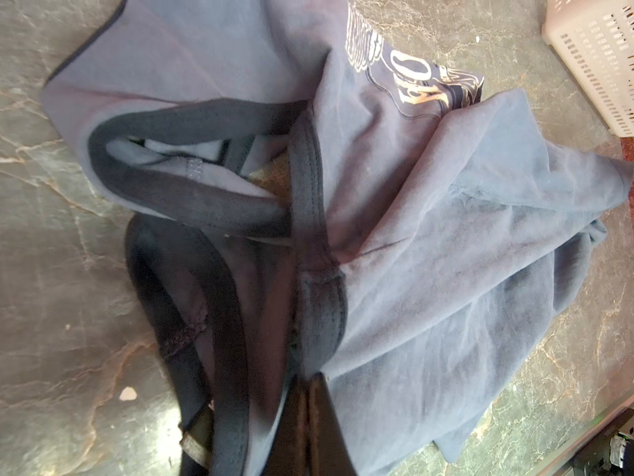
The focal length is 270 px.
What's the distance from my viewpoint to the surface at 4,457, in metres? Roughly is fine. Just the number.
0.10
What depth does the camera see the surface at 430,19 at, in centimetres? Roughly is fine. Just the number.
26
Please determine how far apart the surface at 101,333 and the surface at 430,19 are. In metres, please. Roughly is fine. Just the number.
0.35
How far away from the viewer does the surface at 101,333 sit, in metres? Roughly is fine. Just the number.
0.12
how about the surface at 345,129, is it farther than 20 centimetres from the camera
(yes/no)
No
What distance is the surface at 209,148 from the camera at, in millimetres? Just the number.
136
